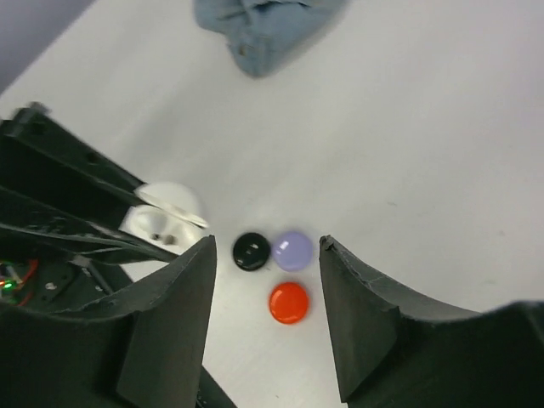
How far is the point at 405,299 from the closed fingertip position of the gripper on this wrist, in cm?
7.9

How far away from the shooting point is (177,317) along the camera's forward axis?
8.5 centimetres

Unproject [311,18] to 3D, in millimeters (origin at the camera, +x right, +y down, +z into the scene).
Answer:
(53, -251, 443)

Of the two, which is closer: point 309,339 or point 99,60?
point 309,339

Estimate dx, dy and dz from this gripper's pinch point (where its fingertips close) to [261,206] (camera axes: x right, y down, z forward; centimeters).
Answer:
(-1.2, -1.6, 28.7)

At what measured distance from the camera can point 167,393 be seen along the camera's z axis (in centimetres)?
8.1

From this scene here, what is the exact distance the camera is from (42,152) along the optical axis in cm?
19.4

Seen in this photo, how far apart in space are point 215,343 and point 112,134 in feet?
1.119

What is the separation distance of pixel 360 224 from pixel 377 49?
0.246 meters

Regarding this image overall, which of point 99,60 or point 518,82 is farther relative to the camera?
point 99,60

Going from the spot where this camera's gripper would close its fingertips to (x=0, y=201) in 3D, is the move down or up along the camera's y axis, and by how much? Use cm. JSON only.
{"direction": "up", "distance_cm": 1.9}

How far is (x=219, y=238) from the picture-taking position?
438 millimetres

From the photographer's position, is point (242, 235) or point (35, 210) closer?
point (35, 210)

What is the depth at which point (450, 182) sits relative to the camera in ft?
1.316

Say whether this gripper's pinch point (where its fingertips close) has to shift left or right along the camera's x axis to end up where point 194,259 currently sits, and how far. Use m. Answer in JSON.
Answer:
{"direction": "left", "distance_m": 0.024}

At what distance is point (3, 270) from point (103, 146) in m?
0.227

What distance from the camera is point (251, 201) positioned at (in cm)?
44.1

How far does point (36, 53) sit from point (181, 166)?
400 millimetres

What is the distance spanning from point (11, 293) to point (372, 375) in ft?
1.834

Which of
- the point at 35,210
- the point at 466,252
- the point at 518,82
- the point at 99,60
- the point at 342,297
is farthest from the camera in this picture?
the point at 99,60

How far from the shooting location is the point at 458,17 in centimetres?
44.3

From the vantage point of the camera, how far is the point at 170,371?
0.079m

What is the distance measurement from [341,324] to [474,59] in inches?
18.24

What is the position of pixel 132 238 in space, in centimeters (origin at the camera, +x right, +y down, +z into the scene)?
(-8.7, 2.1, 20.7)

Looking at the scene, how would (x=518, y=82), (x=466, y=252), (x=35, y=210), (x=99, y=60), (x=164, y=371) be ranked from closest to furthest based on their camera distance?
(x=164, y=371) → (x=35, y=210) → (x=466, y=252) → (x=518, y=82) → (x=99, y=60)

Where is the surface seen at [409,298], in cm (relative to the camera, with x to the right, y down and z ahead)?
(3.3, 2.2, 7.9)

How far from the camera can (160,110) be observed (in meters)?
0.496
